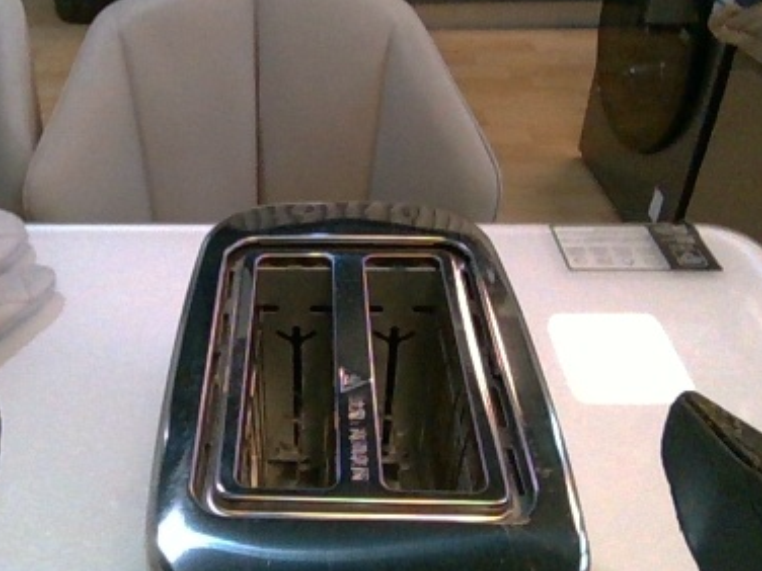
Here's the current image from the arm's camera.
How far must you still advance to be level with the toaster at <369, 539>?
103 millimetres.
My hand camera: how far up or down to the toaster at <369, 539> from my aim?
Down: 150 millimetres.
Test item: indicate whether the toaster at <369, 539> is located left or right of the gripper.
Right.
